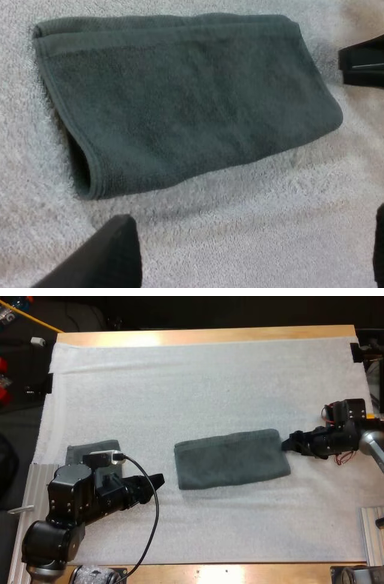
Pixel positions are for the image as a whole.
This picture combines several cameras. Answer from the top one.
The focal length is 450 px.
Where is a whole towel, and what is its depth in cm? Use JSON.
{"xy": [184, 96], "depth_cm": 37.7}
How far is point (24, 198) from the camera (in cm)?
27.8
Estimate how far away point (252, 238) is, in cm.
37.8
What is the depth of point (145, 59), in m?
0.364
